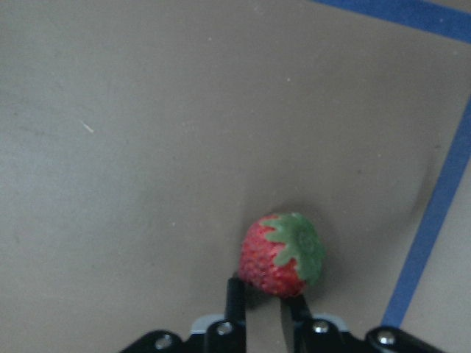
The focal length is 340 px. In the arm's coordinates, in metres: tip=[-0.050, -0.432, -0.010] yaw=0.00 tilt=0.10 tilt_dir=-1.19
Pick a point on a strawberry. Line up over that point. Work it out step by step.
Strawberry: pixel (283, 253)
Going straight down, the gripper lands at: (262, 300)
Gap right in the image ~ 0.006 m
Gap up in the image ~ 0.033 m
Image right, in the arm's axes = (cos(yaw), sin(yaw)) = (cos(0.00), sin(0.00)) = (1.000, 0.000)
Image up, in the arm's axes = (-sin(yaw), cos(yaw)) = (0.000, 1.000)
Move = gap right * image right + gap up * image up = 0.006 * (1.000, 0.000) + 0.033 * (0.000, 1.000) = (0.006, 0.033) m
Target = tip + move = (-0.050, -0.432) + (0.006, 0.033) = (-0.044, -0.399) m
Distance to move = sqrt(0.006**2 + 0.033**2) = 0.034 m
Already lined up (within 0.02 m)? 0.034 >= 0.02, so no
